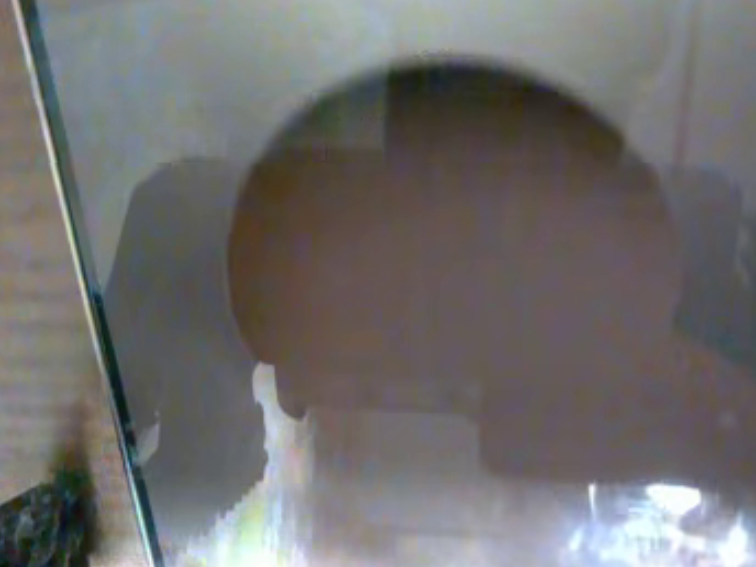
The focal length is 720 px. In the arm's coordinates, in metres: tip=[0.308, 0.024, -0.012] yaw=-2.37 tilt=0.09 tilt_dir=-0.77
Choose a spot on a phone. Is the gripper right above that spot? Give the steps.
Phone: at (460, 119)
Going straight down, the gripper lands at: (451, 530)
Error right in the picture ≈ 0.001 m
Error up in the picture ≈ 0.055 m
Picture right, in the arm's axes = (cos(yaw), sin(yaw)) = (cos(-2.37), sin(-2.37)) = (-0.717, -0.697)
Picture up, in the arm's axes = (-sin(yaw), cos(yaw)) = (0.697, -0.717)
Move = error right · picture right + error up · picture up = 0.001 · (-0.717, -0.697) + 0.055 · (0.697, -0.717) = (0.038, -0.040) m
Target = tip + move = (0.308, 0.024) + (0.038, -0.040) = (0.346, -0.016) m
Distance to move = √(0.038² + (-0.040)²) = 0.055 m
Lined up (within 0.02 m)? 0.055 ≥ 0.02, so no
